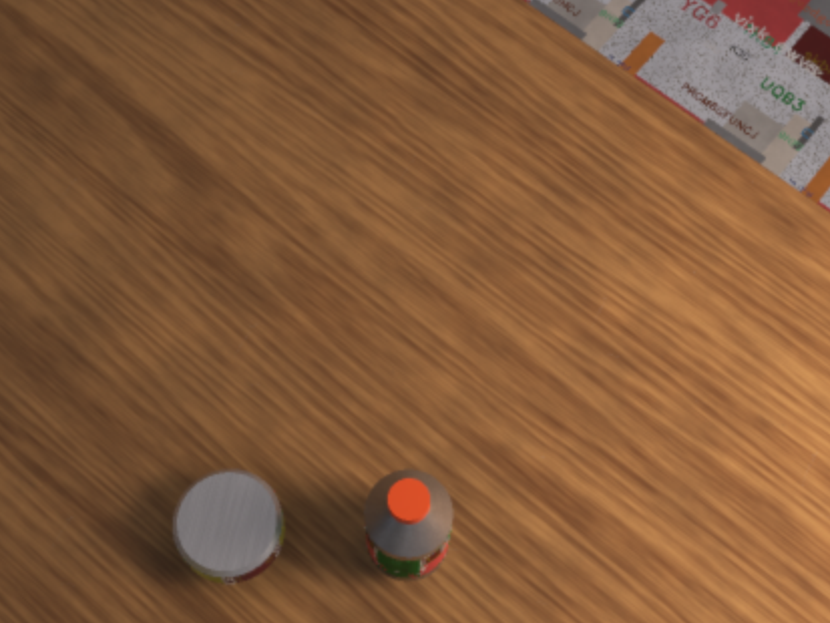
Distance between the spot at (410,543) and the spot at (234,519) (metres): 0.156
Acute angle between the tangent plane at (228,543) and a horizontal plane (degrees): 0
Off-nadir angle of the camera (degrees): 22
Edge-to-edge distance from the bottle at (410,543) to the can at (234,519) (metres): 0.065
